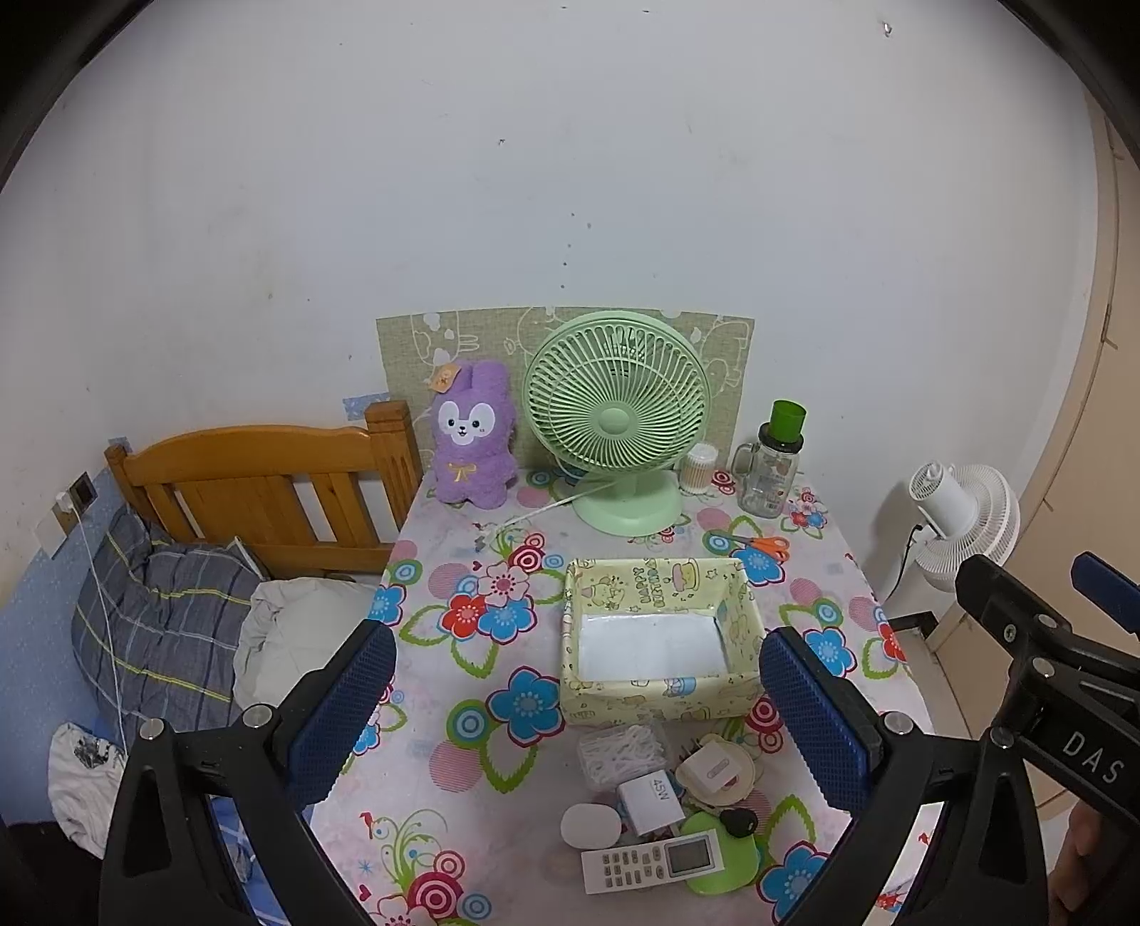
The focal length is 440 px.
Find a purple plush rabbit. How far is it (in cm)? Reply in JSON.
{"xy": [474, 435], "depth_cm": 63.0}
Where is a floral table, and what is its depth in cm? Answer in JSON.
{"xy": [457, 627], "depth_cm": 50.8}
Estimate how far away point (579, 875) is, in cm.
28.4
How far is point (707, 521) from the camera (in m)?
0.66
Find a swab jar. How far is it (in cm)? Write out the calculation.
Position in the image: (699, 471)
Opposite edges: (688, 493), (705, 443)
Span in the image = √((705 − 688)² + (493 − 443)²) = 53 px
Actual span ≈ 8.9 cm
Distance = focal length × actual span ÷ span in the image = 440 × 8.9 ÷ 53 = 73.9 cm
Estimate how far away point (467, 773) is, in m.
0.36
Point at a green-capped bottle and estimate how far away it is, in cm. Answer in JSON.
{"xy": [774, 460], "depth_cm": 60.5}
